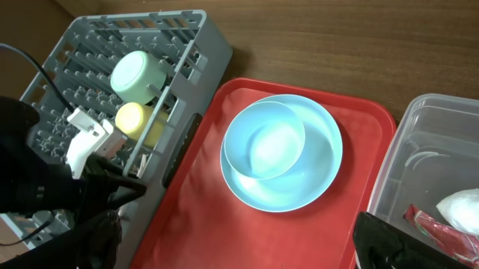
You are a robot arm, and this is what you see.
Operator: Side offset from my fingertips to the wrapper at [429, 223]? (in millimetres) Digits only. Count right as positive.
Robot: 206
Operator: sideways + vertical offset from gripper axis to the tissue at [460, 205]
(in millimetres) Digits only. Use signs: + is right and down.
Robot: [226, 97]
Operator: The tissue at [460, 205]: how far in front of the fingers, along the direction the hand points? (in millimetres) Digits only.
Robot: 122
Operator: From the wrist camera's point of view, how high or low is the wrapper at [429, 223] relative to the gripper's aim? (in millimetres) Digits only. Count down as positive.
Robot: 124
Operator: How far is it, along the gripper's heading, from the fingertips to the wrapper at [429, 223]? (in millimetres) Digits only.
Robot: 125
